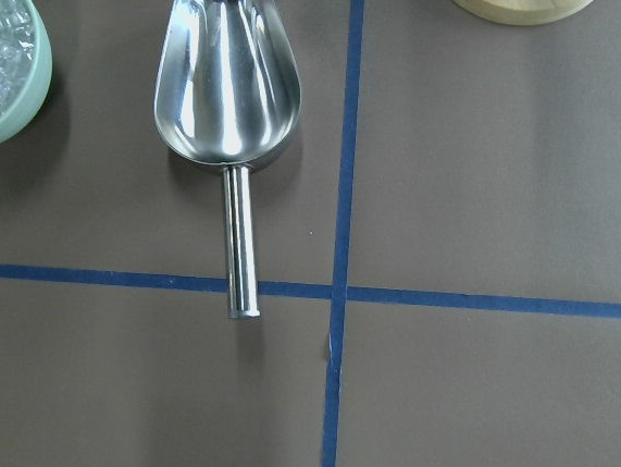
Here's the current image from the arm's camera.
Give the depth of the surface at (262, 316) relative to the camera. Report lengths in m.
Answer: 0.35 m
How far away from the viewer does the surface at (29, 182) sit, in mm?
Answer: 364 mm
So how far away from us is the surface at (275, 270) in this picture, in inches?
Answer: 14 in
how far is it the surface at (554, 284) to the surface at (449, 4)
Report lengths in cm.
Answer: 22 cm
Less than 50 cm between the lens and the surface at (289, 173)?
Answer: yes
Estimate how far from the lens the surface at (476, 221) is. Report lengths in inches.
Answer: 14 in
